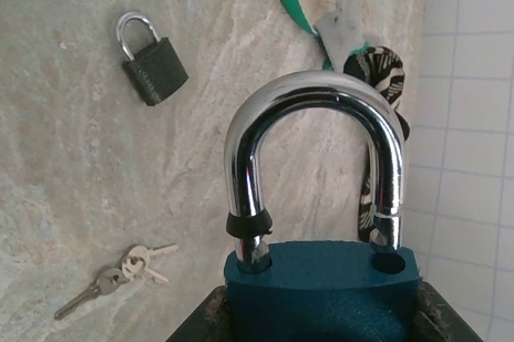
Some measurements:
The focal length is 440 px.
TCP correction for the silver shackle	Left by 0.003 m, up by 0.050 m
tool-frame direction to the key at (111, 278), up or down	Down
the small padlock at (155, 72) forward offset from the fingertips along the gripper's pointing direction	0.174 m
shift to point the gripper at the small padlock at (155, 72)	Left by 0.093 m, up by 0.002 m
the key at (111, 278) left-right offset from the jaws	Left by 0.119 m
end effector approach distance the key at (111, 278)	0.120 m
